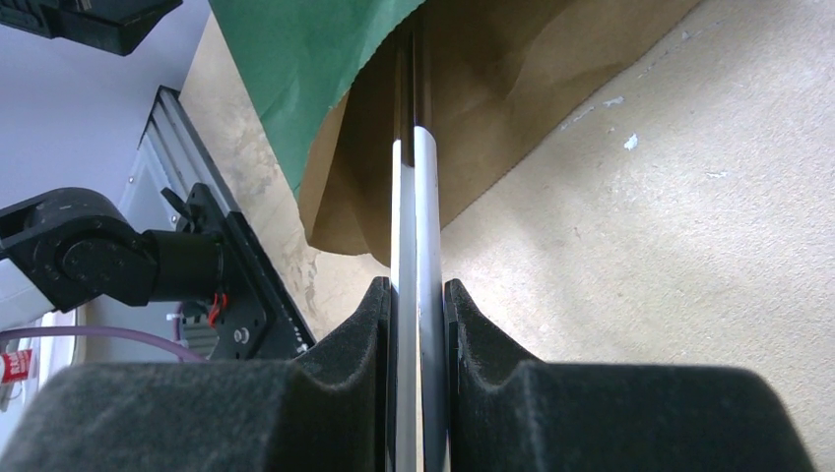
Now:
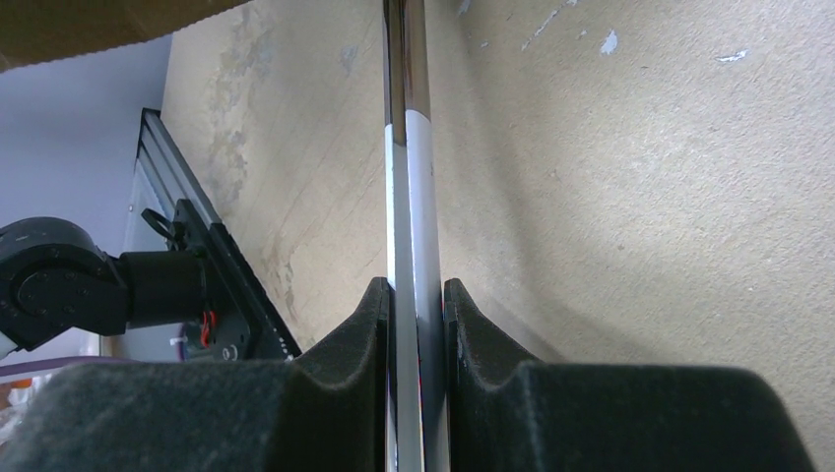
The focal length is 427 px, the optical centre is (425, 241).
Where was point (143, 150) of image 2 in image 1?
[153, 126]
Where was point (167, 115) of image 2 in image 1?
[189, 98]
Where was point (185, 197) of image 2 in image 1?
[201, 181]
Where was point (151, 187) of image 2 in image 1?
[159, 164]
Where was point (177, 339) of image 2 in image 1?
[175, 315]
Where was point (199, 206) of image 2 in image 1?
[216, 192]
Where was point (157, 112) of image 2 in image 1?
[175, 92]
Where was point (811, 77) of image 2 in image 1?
[765, 201]
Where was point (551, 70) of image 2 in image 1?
[583, 151]
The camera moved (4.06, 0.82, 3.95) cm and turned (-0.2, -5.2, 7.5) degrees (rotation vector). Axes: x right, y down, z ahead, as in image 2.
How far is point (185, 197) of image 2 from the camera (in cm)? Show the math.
Match in image 1: (201, 181)
Lens distortion: small
Corrected for the turn = (201, 181) rotated by (0.2, 5.2, -7.5) degrees = (242, 208)
Disparity in x = 242 - 185 = 57 px
Pixels from centre = 242 - 425 = -183 px
Depth = (focal length * move right - pixels from centre * move ahead) / disparity = (427 * 4.06 - (-183) * 3.95) / 57 = (1733.62 - (-722.85)) / 57 = 2456.47 / 57 = 43.1 cm
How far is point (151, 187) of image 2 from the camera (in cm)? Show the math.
Match in image 1: (159, 164)
Lens distortion: small
Corrected for the turn = (159, 164) rotated by (0.2, 5.2, -7.5) degrees = (203, 198)
Disparity in x = 203 - 151 = 52 px
Pixels from centre = 203 - 425 = -222 px
Depth = (focal length * move right - pixels from centre * move ahead) / disparity = (427 * 4.06 - (-222) * 3.95) / 52 = (1733.62 - (-876.9)) / 52 = 2610.52 / 52 = 50.2 cm
